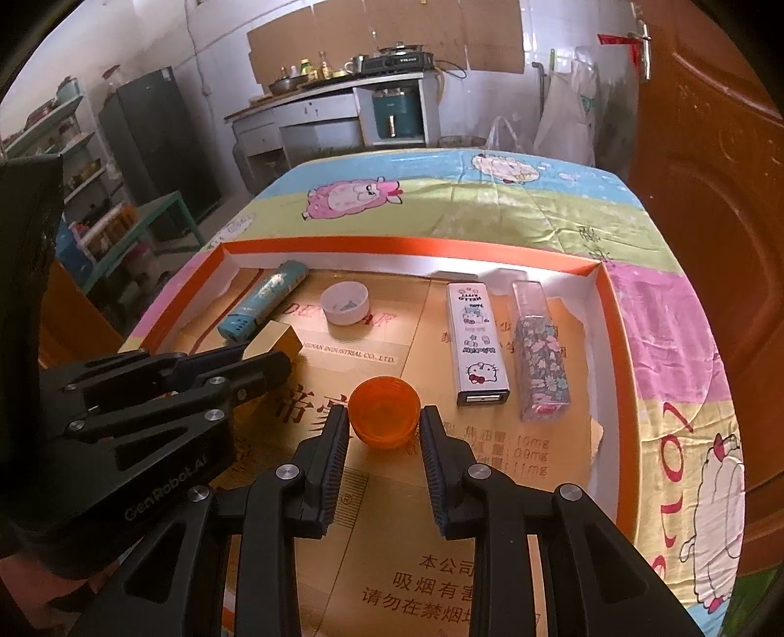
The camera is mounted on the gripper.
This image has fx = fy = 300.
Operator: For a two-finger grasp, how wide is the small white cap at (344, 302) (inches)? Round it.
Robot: My estimate is 1 in.
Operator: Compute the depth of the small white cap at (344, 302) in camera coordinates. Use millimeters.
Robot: Around 189 mm.
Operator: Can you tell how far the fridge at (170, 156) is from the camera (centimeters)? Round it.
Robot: It's about 161 cm away.
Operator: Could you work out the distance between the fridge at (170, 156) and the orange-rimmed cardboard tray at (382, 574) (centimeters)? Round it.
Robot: Roughly 274 cm in a straight line.
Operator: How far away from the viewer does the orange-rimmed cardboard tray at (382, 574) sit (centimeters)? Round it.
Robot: I'd estimate 10 cm.
